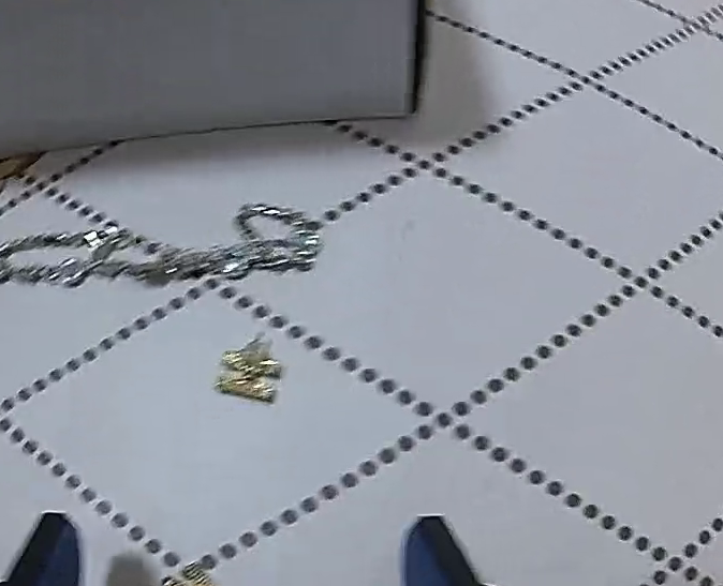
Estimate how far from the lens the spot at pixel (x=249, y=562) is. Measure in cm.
I'd say 12.5 cm.
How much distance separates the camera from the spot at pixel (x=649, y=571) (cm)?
Estimated at 12.4 cm.
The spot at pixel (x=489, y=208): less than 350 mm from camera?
yes
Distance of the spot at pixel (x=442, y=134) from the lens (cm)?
Depth: 17.5 cm.
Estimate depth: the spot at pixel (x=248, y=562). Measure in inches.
About 4.9 in.
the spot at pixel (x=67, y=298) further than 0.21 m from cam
no
